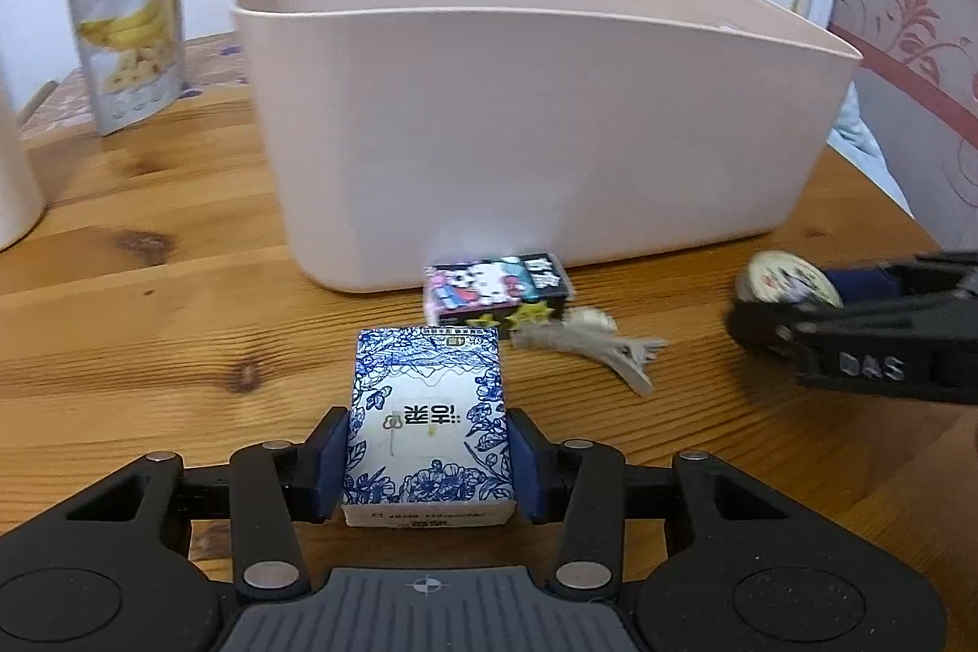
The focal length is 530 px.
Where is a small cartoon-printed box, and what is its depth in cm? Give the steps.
Location: (509, 292)
Edge pixels: (423, 306), (571, 288)
Apparent span = √((571 − 423)² + (306 − 288)²) = 149 px
True span ≈ 5.5 cm
Distance = focal length × true span ÷ apparent span = 530 × 5.5 ÷ 149 = 19.6 cm
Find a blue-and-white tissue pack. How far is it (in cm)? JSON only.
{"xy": [427, 439], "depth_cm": 13.7}
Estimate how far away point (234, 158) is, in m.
0.305
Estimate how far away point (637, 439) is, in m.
0.170
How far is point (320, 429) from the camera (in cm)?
12.6
